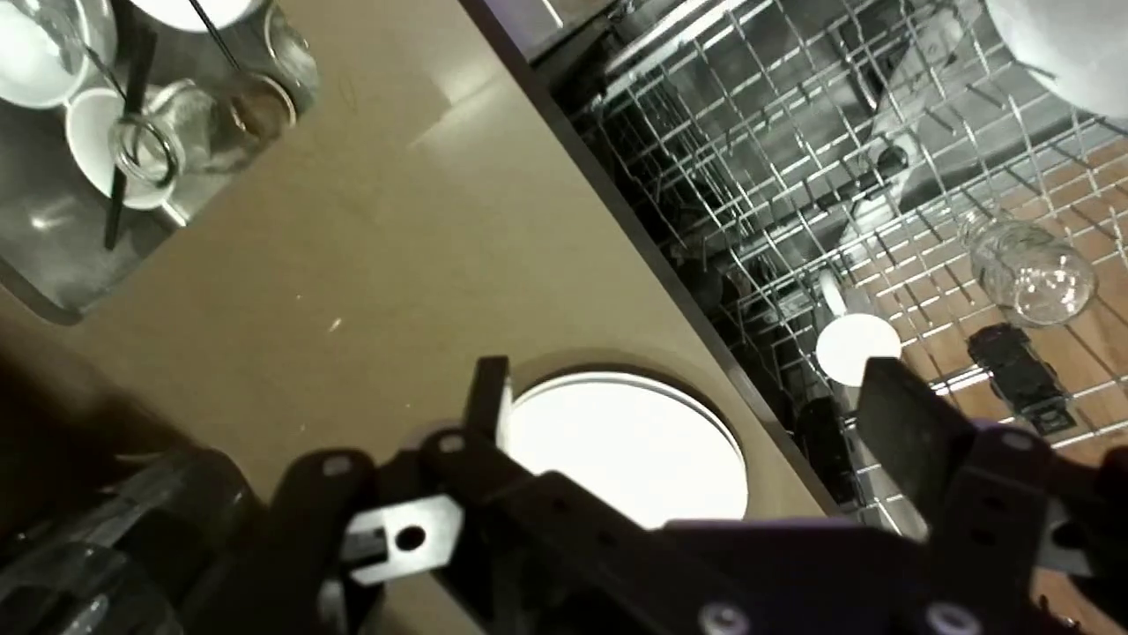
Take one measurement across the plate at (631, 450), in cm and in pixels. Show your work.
Physical size ≈ 18.2 cm
Opposite edges: (527, 389), (747, 496)
Size in the image = √((747 - 527)² + (496 - 389)²) = 245 px
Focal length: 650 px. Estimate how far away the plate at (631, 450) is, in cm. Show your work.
Depth = focal length × physical size / size in the image = 650 × 18.2 / 245 = 48.3 cm
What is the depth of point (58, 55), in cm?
60.1
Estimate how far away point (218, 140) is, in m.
0.614
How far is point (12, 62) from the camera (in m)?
0.603
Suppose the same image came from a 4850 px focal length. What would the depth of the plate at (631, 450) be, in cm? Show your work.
Depth = focal length × physical size / size in the image = 4850 × 18.2 / 245 = 360.3 cm
